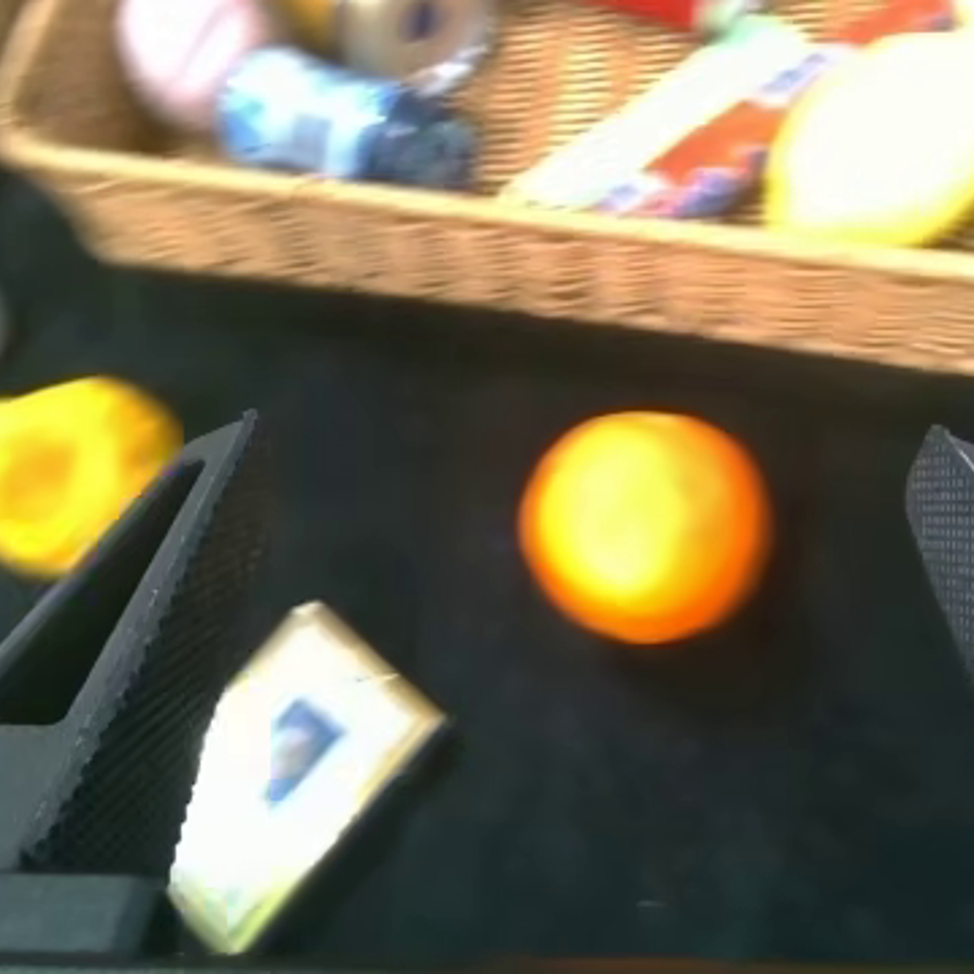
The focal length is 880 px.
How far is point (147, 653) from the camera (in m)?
0.086
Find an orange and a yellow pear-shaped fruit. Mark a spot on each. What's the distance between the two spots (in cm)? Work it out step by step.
Orange: at (647, 509), depth ≈ 24.6 cm
Yellow pear-shaped fruit: at (33, 464), depth ≈ 27.8 cm
Difference in the image plane ≈ 19.1 cm
Depth difference = 27.8 − 24.6 = 3.2 cm
Total distance = √(difference in the image plane² + depth difference²) = √(19.1² + 3.2²) = 19.4 cm
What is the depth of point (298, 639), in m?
0.297
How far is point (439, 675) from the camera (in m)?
0.306
